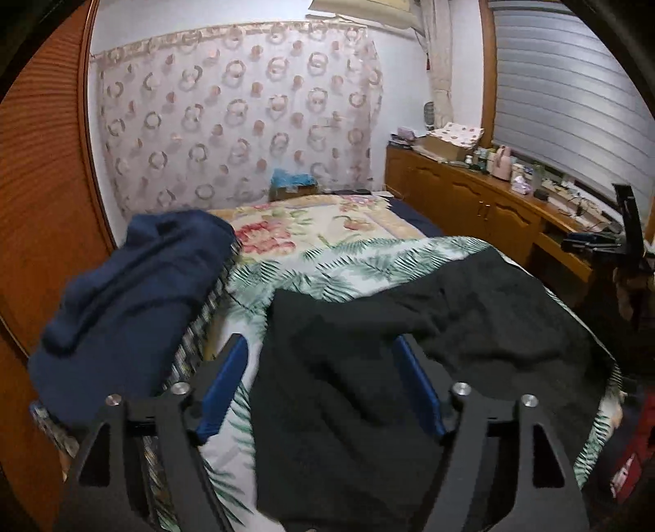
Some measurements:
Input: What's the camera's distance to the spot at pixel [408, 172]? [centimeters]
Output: Approximately 184.1 cm
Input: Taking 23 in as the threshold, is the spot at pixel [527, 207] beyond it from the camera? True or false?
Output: True
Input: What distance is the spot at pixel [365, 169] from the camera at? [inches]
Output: Approximately 79.8 in
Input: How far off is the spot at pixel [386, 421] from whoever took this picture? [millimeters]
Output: Approximately 181 mm
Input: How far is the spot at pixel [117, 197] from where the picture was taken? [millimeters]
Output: Approximately 1406 mm
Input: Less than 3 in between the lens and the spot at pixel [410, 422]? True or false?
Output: False
